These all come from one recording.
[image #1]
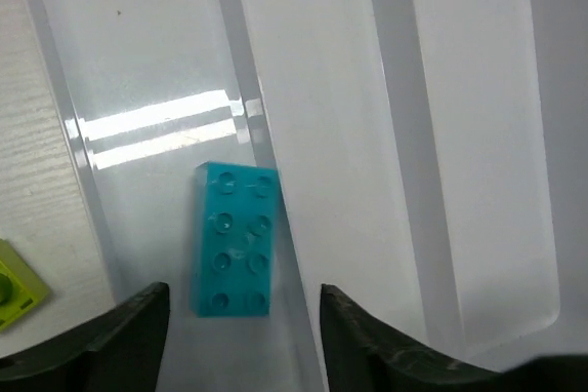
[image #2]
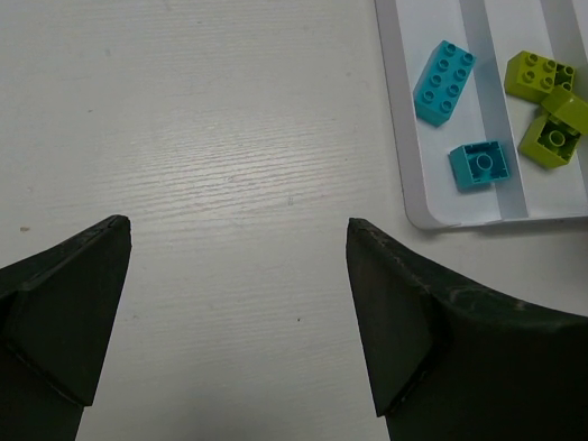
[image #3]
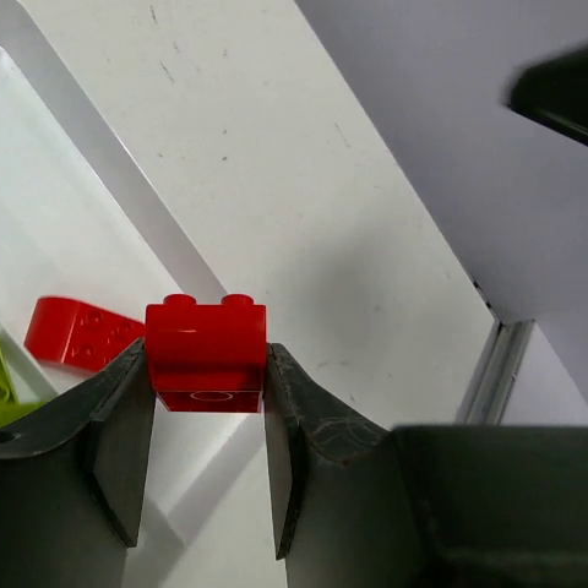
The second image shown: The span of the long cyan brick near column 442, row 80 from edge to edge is three centimetres.
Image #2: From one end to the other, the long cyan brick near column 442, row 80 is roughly seven centimetres.
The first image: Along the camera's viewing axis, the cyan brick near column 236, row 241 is eighteen centimetres out.
